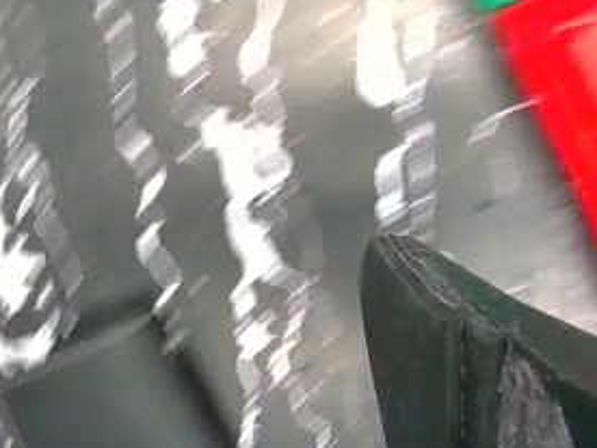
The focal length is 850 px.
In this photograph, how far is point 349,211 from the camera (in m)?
0.311

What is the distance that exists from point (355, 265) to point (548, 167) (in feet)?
0.243

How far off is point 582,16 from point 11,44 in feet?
0.649

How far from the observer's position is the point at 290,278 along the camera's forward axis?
0.317 meters

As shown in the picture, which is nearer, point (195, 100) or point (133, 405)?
point (195, 100)

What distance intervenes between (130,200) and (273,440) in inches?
4.13

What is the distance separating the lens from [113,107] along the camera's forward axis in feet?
1.017

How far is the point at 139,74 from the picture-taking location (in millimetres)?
307

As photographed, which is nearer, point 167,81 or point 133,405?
point 167,81

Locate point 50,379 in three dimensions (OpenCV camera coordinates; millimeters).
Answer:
(-96, 60, 326)

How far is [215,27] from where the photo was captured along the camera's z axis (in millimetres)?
303

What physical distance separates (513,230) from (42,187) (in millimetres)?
173

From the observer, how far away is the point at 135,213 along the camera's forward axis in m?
0.317

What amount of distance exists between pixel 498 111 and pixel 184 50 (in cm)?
11.2

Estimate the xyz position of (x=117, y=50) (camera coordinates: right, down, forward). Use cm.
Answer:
(-6.7, -6.4, 30.6)

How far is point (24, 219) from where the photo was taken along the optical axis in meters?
0.320

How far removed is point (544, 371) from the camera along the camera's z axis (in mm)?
90

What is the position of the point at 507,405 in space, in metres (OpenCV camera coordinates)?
(0.020, 0.018, 0.090)

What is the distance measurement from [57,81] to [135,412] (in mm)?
130

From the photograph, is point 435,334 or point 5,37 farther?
point 5,37

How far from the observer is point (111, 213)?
31.7 centimetres

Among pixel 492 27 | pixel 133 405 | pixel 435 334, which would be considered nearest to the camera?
pixel 435 334

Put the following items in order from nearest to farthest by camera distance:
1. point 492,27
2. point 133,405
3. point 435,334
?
point 435,334, point 492,27, point 133,405
